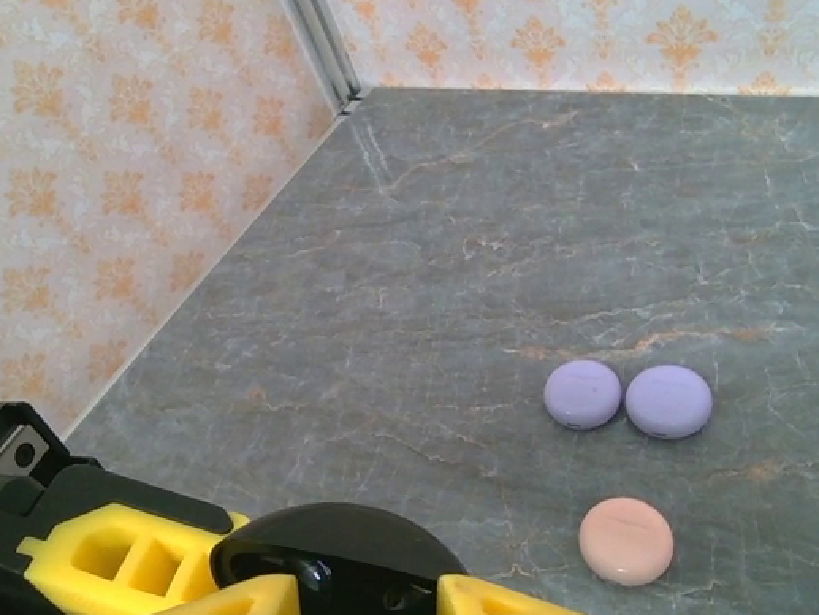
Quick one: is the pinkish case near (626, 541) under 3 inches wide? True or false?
True

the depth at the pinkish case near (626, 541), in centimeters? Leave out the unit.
34.0

